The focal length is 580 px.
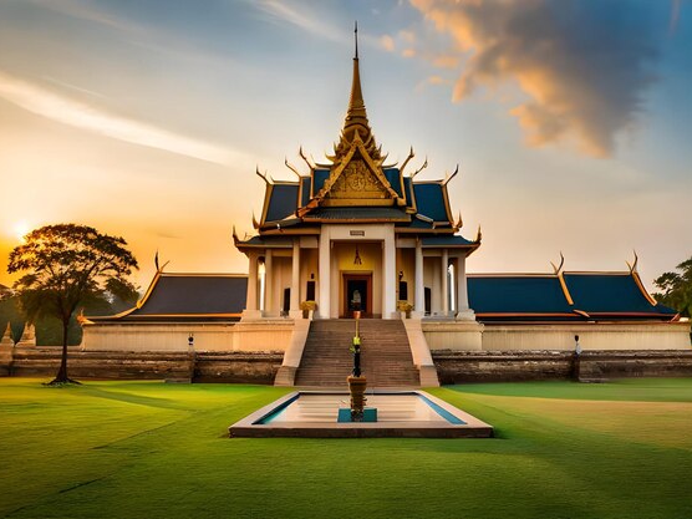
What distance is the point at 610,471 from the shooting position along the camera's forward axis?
6.06 m

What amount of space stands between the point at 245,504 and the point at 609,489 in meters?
3.33

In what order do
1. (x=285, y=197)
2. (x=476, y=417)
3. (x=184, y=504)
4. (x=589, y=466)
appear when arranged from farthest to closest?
(x=285, y=197) > (x=476, y=417) > (x=589, y=466) > (x=184, y=504)

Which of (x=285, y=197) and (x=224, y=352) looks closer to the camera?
(x=224, y=352)

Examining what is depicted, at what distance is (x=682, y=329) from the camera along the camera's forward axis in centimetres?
2569

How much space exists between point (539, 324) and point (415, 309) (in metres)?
5.48

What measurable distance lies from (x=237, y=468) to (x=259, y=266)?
22.0 metres

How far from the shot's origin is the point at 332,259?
26814 mm

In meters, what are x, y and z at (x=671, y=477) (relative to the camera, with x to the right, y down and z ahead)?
(3.30, 2.21, 5.77)

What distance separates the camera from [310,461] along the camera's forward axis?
656 cm

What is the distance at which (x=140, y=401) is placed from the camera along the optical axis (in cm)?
1342

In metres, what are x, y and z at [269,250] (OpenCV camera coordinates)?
(-3.56, -0.41, 26.89)

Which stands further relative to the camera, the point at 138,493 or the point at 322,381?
the point at 322,381

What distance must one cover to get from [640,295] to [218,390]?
76.9 ft

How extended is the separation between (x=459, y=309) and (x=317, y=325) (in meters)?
7.56

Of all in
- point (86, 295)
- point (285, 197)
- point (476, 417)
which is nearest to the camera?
point (476, 417)

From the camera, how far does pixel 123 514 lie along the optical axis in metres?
4.66

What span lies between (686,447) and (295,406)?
757 centimetres

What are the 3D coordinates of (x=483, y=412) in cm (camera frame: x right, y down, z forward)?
(259, 289, 1081)

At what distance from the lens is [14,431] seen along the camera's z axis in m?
8.98

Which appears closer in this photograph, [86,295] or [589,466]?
[589,466]

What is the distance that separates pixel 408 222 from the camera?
25.3 meters

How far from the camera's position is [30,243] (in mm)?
19760
